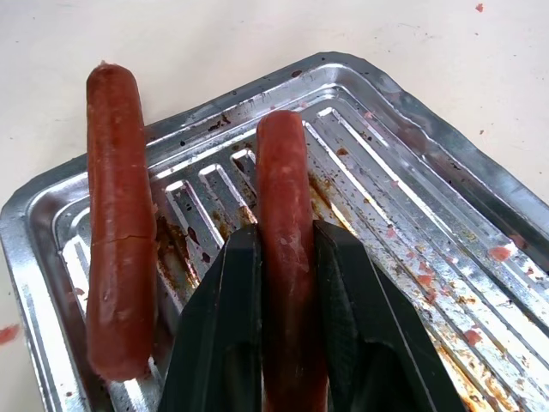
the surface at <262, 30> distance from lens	17.0 centimetres
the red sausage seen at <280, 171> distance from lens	9.9 centimetres
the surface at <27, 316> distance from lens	9.4 centimetres
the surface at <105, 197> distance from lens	10.0 centimetres
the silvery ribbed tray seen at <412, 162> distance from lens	12.1 centimetres
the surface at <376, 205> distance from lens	11.5 centimetres
